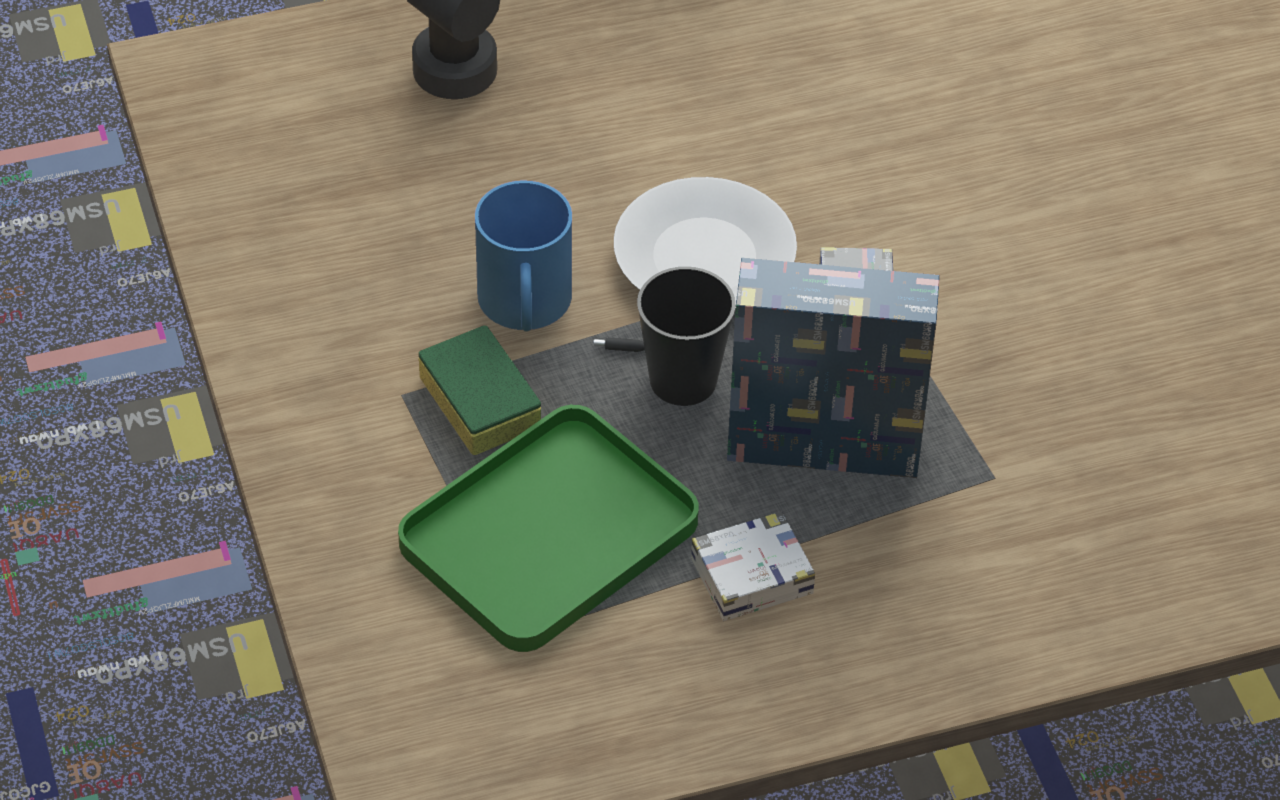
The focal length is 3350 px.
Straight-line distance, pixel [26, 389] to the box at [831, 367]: 148 centimeters.
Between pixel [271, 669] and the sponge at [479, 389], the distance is 90 centimeters.
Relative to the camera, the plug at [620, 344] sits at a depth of 304 centimeters.
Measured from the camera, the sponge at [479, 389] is 297 centimeters away.
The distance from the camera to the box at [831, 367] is 286 centimeters.
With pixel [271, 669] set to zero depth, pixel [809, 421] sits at -85 centimeters.
